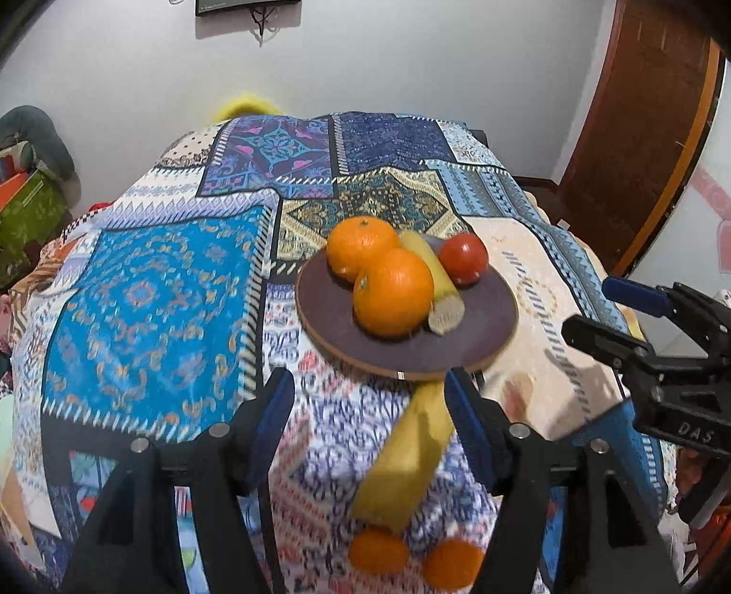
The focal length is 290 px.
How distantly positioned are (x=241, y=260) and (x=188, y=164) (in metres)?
0.245

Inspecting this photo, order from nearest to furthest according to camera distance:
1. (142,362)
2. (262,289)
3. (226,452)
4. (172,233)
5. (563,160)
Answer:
(226,452) → (142,362) → (262,289) → (172,233) → (563,160)

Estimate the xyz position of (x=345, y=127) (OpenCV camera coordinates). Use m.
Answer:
(-0.040, -0.318, 0.483)

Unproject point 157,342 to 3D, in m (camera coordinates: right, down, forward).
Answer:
(-0.168, 0.037, 0.190)

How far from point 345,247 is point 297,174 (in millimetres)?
226

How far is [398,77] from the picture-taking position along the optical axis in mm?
1017

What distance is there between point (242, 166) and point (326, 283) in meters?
0.239

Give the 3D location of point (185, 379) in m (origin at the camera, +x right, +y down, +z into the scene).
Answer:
(-0.136, 0.062, 0.185)

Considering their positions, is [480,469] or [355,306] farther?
[355,306]

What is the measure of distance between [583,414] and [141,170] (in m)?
1.536

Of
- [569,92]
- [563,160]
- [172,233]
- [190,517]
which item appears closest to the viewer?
[190,517]

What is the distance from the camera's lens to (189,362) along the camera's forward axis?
0.635 feet

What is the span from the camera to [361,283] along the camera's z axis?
205mm

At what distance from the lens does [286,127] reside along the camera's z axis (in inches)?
17.44

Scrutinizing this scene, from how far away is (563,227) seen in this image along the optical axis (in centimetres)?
149.5

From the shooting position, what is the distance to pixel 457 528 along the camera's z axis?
0.447 ft

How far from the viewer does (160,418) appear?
0.162m

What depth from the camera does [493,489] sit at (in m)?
0.057

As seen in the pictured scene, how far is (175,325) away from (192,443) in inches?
7.11

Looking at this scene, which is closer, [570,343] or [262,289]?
[570,343]

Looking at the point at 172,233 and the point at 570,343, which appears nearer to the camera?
the point at 570,343

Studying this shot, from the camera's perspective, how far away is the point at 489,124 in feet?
4.304

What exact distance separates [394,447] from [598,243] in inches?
80.17
